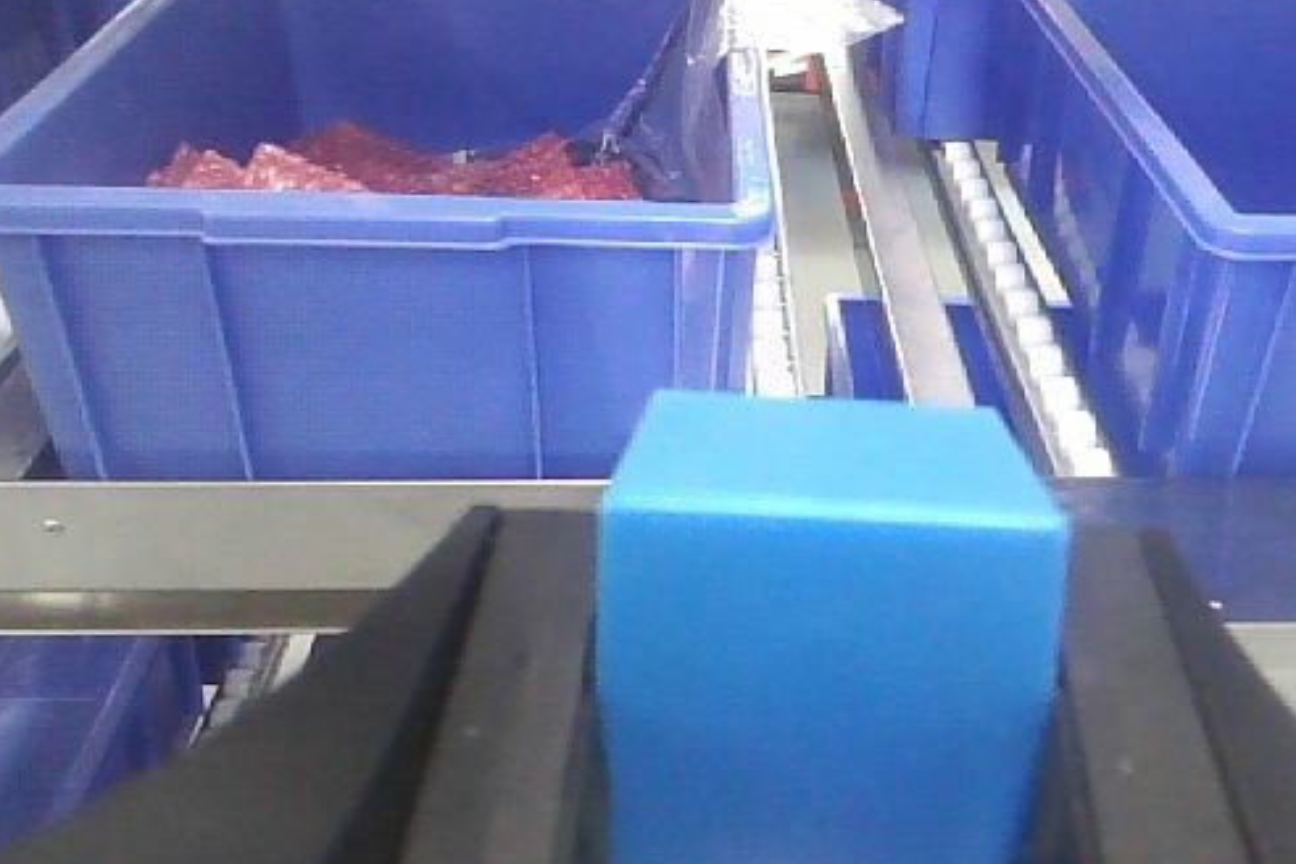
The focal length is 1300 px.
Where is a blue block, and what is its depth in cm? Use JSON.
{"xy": [831, 575], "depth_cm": 9.2}
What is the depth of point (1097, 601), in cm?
10.2
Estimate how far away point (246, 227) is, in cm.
53.6
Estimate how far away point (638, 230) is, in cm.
55.5
